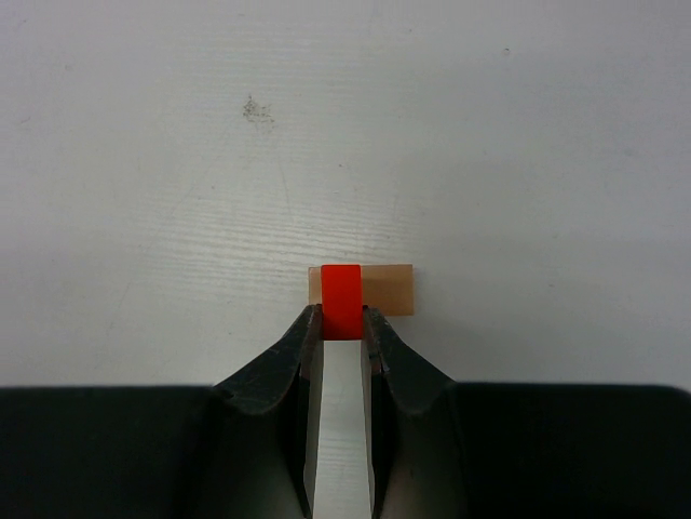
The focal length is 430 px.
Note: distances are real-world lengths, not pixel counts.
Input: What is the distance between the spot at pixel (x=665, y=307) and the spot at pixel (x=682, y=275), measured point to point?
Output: approx 1.9 centimeters
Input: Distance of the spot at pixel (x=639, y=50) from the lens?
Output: Around 22.6 centimeters.
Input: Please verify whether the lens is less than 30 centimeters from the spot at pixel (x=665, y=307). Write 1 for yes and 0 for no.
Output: 1
